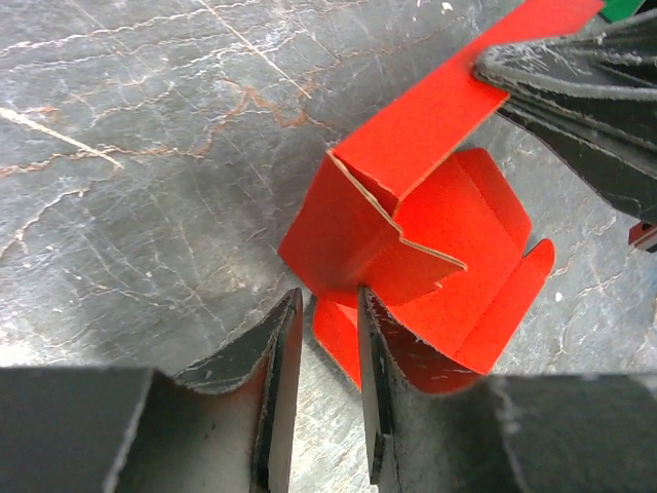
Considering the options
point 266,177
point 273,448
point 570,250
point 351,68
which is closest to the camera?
point 273,448

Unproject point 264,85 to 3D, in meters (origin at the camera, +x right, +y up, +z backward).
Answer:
(-0.031, 0.072, -0.178)

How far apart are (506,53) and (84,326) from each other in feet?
0.546

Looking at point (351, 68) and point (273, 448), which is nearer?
point (273, 448)

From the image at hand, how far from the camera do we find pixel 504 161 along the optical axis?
258 mm

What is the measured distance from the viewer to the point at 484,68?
126 millimetres

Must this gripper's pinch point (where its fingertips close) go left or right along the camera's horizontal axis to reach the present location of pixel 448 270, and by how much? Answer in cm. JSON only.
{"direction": "right", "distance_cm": 3.7}

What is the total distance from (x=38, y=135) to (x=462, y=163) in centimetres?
20.1

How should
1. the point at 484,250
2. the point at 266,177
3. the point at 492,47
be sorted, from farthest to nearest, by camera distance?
the point at 484,250 > the point at 266,177 > the point at 492,47

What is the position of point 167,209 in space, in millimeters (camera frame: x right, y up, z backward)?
(-64, 15, -153)

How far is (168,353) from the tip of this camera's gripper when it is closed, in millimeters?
63

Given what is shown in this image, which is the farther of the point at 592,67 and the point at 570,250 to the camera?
the point at 570,250

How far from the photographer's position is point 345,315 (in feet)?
0.594

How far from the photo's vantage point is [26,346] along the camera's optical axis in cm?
12.8

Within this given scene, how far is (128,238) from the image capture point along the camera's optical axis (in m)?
0.146

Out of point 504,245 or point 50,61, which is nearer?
point 50,61

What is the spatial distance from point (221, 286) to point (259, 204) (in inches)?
1.48

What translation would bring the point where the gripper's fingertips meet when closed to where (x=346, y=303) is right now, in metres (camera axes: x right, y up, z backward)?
(0.007, -0.005, -0.026)

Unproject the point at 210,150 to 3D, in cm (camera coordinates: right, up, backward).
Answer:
(-5.0, 3.9, -16.3)

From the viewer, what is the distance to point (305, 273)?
170 millimetres

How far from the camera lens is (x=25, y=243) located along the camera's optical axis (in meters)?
0.130

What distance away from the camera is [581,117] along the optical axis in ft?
0.408

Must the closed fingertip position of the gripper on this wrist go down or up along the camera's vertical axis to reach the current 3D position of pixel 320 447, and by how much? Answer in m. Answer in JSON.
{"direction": "down", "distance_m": 0.069}

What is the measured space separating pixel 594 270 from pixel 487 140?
0.468 ft

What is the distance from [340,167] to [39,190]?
0.103 m

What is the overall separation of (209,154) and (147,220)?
1.43 inches

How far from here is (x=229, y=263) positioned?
0.536ft
